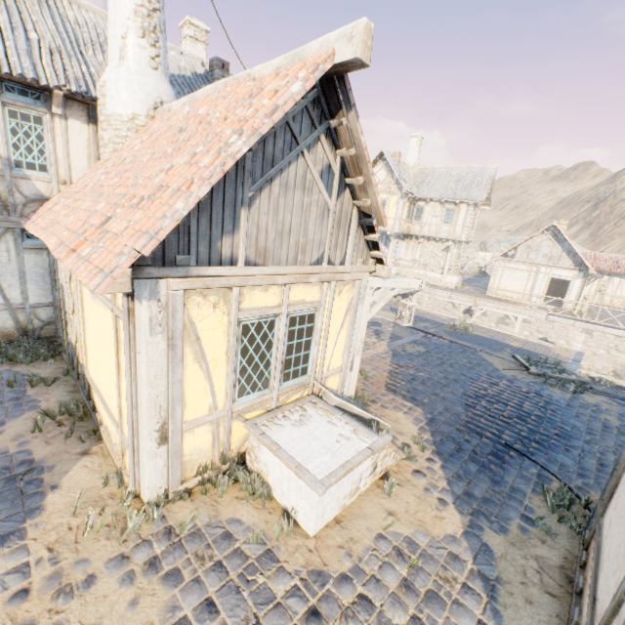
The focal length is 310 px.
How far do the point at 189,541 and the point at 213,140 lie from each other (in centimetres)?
474

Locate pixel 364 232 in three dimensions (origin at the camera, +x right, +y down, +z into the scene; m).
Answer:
(0.94, -1.44, 5.64)

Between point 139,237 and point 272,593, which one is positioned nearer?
point 139,237

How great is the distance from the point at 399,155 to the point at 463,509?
26008 mm

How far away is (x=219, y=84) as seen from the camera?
17.3 ft

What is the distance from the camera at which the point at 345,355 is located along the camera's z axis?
6.25m

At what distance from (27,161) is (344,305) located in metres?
7.65

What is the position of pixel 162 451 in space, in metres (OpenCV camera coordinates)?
(-1.90, 1.76, 3.95)

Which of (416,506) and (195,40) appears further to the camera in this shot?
(195,40)

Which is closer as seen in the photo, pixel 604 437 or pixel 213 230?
pixel 213 230

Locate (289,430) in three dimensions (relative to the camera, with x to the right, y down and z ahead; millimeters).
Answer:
(-347, 1777, 4719)

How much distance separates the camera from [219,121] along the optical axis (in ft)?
13.6

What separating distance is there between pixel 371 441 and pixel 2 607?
4.24 m

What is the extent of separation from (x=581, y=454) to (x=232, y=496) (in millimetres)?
6806

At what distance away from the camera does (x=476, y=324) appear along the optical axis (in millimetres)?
14922

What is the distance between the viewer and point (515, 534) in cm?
432

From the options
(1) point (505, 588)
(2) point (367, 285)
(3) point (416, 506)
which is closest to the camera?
(1) point (505, 588)

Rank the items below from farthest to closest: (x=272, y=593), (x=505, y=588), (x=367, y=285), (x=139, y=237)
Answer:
1. (x=367, y=285)
2. (x=505, y=588)
3. (x=272, y=593)
4. (x=139, y=237)

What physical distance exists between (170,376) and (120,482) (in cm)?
193

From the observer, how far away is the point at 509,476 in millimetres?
5430

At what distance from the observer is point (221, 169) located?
3.07 meters

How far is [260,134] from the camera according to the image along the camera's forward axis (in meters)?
3.23

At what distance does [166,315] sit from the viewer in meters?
3.51
